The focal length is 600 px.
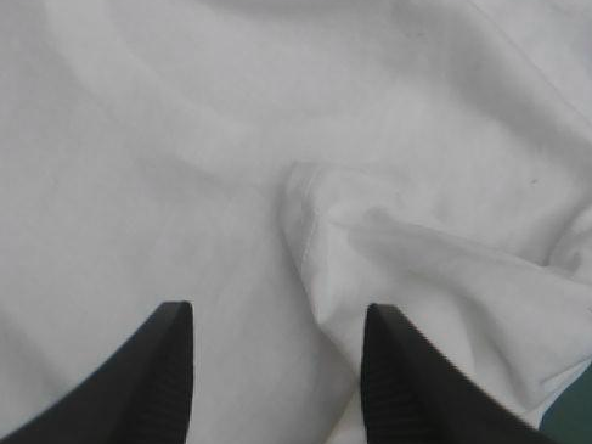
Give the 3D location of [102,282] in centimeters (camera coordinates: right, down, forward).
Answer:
(-8.3, 2.6, 25.6)

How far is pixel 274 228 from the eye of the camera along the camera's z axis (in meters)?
0.249

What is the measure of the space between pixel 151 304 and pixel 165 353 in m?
0.162

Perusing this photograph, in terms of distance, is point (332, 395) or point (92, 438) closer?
point (92, 438)

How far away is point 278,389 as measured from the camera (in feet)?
0.815

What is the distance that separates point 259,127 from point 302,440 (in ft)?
0.421

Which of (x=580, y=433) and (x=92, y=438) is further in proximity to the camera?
(x=580, y=433)

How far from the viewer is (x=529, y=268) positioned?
0.235 metres

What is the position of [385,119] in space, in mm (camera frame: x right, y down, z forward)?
(37, -42, 245)

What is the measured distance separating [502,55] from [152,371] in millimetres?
204

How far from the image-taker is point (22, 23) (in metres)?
0.263

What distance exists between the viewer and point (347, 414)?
23.1 cm

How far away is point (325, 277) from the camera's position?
0.797ft

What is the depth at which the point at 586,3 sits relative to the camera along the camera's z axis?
0.243 meters

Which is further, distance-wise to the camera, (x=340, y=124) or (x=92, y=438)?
(x=340, y=124)

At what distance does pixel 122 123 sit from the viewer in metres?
0.258

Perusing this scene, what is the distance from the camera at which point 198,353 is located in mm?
252

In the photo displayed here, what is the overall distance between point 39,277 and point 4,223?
0.030 meters

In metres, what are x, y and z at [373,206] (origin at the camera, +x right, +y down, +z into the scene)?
(0.031, -0.006, 0.245)

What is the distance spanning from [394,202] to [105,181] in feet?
0.406

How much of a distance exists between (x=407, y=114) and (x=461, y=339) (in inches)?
3.60
